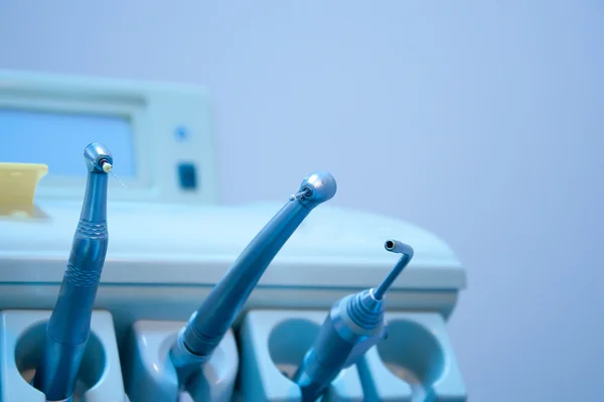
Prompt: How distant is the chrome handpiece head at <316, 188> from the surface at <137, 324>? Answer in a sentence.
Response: The straight-line distance between the surface at <137, 324> and the chrome handpiece head at <316, 188> is 5.2 inches.

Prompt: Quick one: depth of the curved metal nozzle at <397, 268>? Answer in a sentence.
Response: The curved metal nozzle at <397, 268> has a depth from the camera of 19.0 inches.

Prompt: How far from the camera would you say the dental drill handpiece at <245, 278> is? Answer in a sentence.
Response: From where the picture was taken, the dental drill handpiece at <245, 278> is about 19.0 inches away.

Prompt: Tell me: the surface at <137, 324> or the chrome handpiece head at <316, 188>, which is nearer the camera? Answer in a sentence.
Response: Between the chrome handpiece head at <316, 188> and the surface at <137, 324>, the nearer to the camera turns out to be the chrome handpiece head at <316, 188>.

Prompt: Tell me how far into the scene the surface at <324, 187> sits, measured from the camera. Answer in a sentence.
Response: The surface at <324, 187> has a depth from the camera of 18.2 inches.

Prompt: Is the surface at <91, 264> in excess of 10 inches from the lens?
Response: yes

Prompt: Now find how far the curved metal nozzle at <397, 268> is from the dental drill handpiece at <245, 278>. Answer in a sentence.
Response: As the crow flies, the dental drill handpiece at <245, 278> to the curved metal nozzle at <397, 268> is 2.7 inches.

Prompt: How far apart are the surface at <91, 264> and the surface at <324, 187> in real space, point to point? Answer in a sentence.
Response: The straight-line distance between the surface at <91, 264> and the surface at <324, 187> is 4.1 inches.

